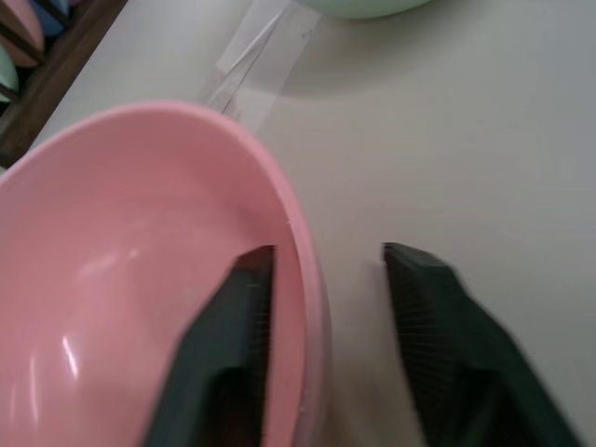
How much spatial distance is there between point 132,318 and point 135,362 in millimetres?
17

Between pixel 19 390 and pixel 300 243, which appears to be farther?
pixel 19 390

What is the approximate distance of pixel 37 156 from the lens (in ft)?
0.424

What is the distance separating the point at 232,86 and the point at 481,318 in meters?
0.183

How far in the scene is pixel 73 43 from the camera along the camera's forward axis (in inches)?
13.24

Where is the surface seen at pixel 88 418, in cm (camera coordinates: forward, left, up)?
(13.4, 7.7, -7.2)

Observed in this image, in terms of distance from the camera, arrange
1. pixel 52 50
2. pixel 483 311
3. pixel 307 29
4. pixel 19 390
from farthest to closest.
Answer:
1. pixel 52 50
2. pixel 307 29
3. pixel 19 390
4. pixel 483 311

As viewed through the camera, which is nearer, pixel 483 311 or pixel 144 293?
pixel 483 311

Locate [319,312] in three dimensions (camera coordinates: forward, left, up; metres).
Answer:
(0.078, -0.004, -0.018)

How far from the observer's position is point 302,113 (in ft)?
0.560

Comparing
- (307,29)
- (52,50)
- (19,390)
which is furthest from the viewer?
(52,50)

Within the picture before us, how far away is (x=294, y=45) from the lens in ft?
0.634

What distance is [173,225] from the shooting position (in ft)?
0.464

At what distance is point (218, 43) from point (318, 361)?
8.72 inches

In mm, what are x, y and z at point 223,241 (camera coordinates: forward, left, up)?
(133, 27, -6)

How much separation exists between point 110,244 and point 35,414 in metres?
0.066

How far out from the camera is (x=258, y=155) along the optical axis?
9.0 cm

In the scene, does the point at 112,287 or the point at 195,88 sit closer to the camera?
the point at 112,287

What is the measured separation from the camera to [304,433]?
68mm

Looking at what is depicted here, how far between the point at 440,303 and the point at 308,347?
0.091 ft

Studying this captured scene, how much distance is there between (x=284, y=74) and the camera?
18.8 centimetres

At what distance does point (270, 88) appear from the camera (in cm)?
18.9

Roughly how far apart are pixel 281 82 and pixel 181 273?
109 mm
